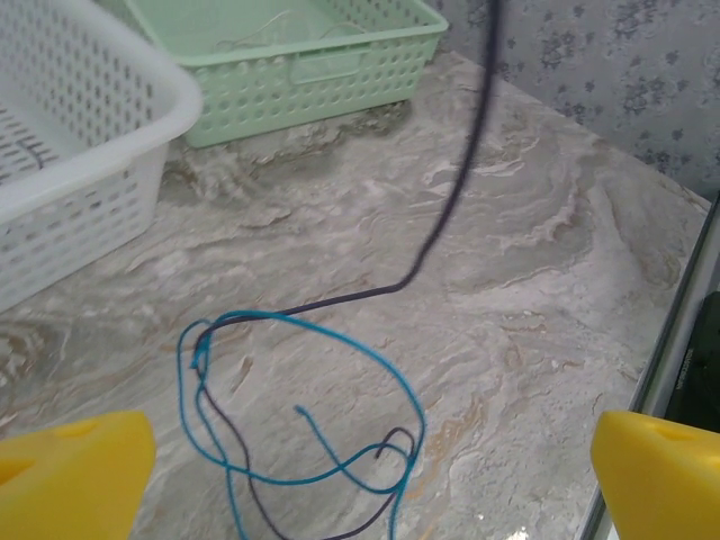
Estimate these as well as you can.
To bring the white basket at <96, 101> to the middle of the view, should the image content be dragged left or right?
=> Right
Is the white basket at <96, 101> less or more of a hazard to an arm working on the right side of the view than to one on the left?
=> Less
